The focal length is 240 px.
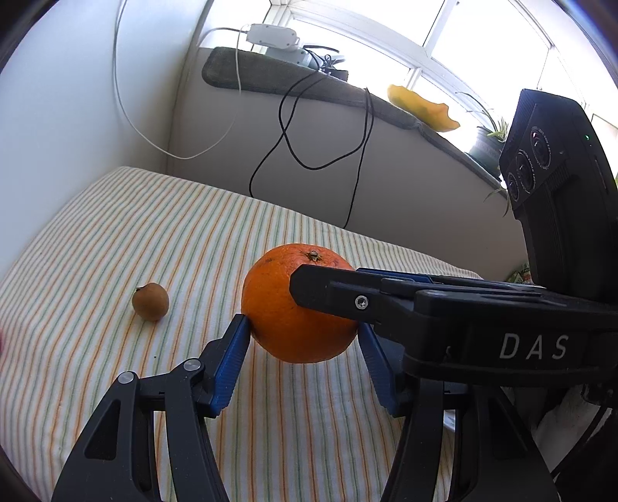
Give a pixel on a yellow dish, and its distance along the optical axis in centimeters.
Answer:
(421, 108), 37.2 centimeters

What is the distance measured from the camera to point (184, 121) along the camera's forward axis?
366 mm

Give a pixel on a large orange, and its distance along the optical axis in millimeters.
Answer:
(286, 309), 105 millimeters

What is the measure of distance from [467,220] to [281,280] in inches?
24.31

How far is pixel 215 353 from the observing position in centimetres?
8.1

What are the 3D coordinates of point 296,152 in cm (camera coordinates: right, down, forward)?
(-1.6, -19.7, 41.9)

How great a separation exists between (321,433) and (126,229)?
236 millimetres

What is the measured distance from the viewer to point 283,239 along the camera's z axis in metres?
0.25

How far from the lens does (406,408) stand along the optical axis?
0.182ft

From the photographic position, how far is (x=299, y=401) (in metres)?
0.14

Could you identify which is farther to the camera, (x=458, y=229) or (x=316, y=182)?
(x=458, y=229)

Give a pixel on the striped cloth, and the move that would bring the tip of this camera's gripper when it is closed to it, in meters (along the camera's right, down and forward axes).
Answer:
(116,239), offset (-0.172, -0.050, 0.037)

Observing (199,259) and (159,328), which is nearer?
(159,328)

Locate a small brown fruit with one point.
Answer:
(151, 301)

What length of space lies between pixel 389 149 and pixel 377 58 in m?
0.89

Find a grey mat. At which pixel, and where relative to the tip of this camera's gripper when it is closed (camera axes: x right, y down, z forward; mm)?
(270, 77), offset (-58, -348, 196)

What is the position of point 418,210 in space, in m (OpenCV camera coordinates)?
(0.271, -0.110, 0.509)

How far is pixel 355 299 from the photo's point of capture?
7.5 cm

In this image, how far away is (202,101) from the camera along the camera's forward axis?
345 millimetres

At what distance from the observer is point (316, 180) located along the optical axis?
0.47 metres

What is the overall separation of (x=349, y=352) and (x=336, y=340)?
0.282ft

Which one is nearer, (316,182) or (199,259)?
(199,259)
